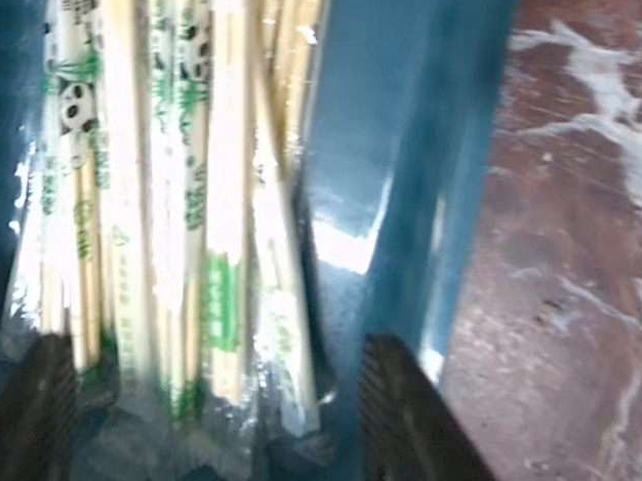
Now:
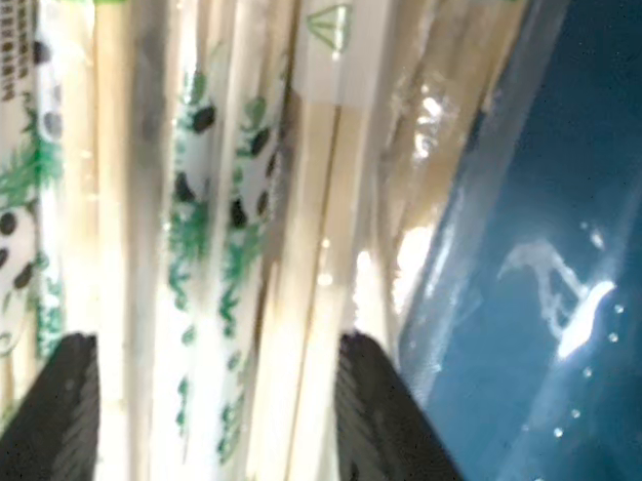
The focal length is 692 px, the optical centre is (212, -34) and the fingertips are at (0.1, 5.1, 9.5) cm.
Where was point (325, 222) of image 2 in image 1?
[229, 77]
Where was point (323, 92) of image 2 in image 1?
[222, 7]
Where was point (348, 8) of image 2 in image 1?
out of view
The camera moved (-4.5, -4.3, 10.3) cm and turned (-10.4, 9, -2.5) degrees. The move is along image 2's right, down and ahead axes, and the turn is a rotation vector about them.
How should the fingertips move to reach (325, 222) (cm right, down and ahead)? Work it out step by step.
Match in image 1: (229, 77)
Lens distortion: small
Corrected for the turn = (229, 77) rotated by (10.4, -9, 2.5) degrees = (118, -51)
Parallax in y = -51 - 222 = -273 px
Pixels from centre = -51 - (-34) = -17 px
Depth = (focal length * move down - pixels from centre * move ahead) / parallax = (692 * (-4.3) - (-17) * 10.3) / (-273) = (-2975.6 - (-175.1)) / (-273) = -2800.5 / (-273) = 10.3 cm
Right of the camera ≈ 1.7 cm
Down from the camera ≈ 3.5 cm
From the fingertips = (right, down, depth) - fingertips = (1.7, 3.5, 10.3) - (0.1, 5.1, 9.5) = (1.6, -1.6, 0.8) cm
Would closing now pinch that exact spot? maybe
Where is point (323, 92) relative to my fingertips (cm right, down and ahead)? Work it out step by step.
Match in image 1: (222, 7)
Lens distortion: small
Corrected for the turn = (222, 7) rotated by (10.4, -9, 2.5) degrees = (113, -122)
Parallax in y = -122 - 92 = -214 px
Pixels from centre = -122 - (-34) = -88 px
Depth = (focal length * move down - pixels from centre * move ahead) / parallax = (692 * (-4.3) - (-88) * 10.3) / (-214) = (-2975.6 - (-906.4)) / (-214) = -2069.2 / (-214) = 9.7 cm
Right of the camera ≈ 1.5 cm
Down from the camera ≈ 1.6 cm
From the fingertips = (right, down, depth) - fingertips = (1.5, 1.6, 9.7) - (0.1, 5.1, 9.5) = (1.4, -3.5, 0.2) cm
Would closing now pinch that exact spot? no
